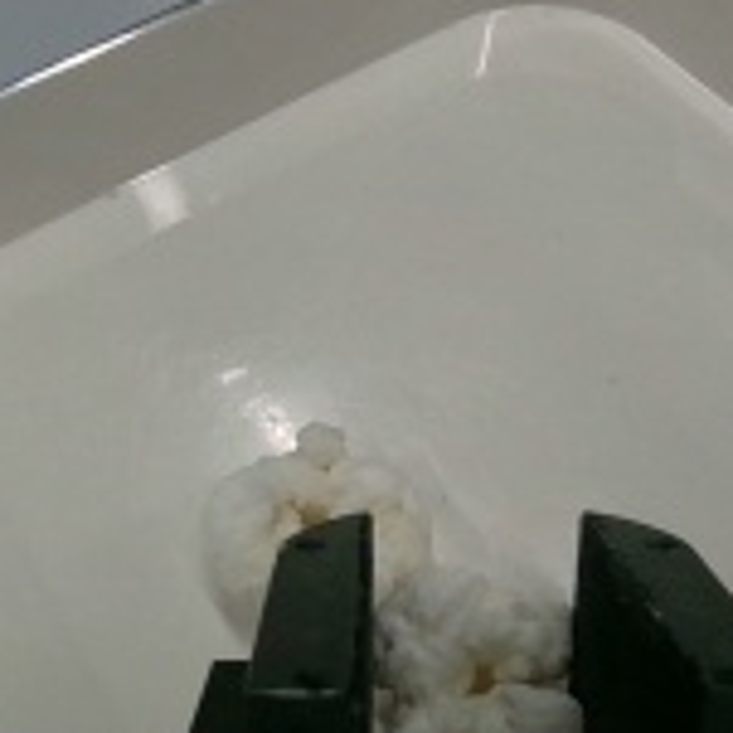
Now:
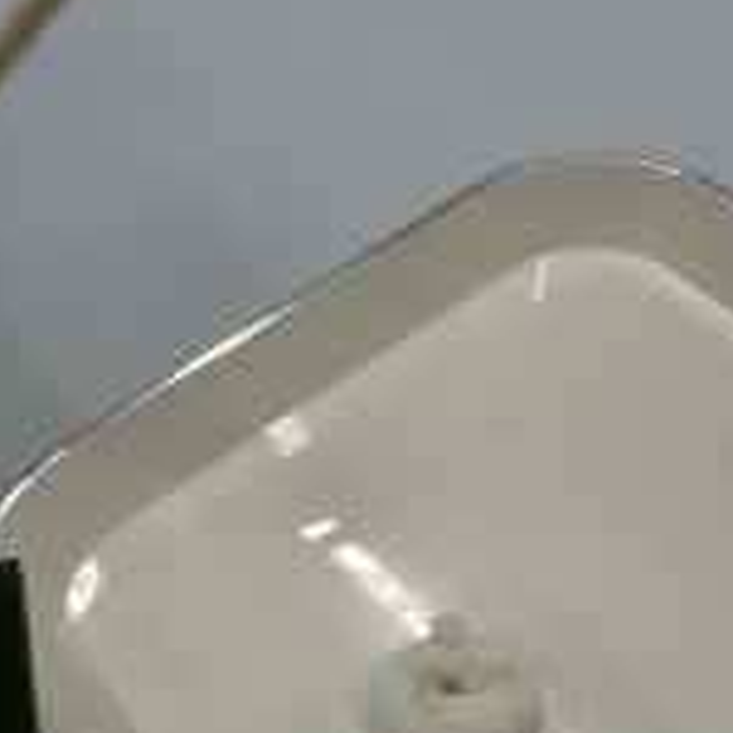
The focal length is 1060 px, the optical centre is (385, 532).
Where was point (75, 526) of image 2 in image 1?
out of view
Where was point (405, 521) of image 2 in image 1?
[284, 312]
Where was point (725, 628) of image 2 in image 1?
[671, 474]
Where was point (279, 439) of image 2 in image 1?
[148, 207]
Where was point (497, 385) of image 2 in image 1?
[420, 160]
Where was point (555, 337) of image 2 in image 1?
[499, 109]
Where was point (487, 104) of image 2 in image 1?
out of view
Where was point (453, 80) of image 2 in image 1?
out of view
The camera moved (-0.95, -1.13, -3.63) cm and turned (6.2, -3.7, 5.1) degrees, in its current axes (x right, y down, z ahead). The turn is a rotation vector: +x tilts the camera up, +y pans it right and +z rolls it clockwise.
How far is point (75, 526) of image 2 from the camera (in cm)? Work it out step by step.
Match in image 1: out of view, so can't triangulate
Estimated depth ~ 18.5 cm
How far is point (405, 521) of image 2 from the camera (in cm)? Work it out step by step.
Match in image 1: (284, 312)
Lens distortion: small
With the camera's turn undone = (284, 312) rotated by (-6.2, 3.7, -5.1) degrees = (340, 437)
Shift in y = 437 - 521 = -84 px
Pixels from centre = 437 - 532 = -95 px
Depth = (focal length * move down - pixels from centre * move ahead) / shift = (1060 * (-1.13) - (-95) * (-3.63)) / (-84) = (-1197.8 - 344.85) / (-84) = -1542.65 / (-84) = 18.4 cm
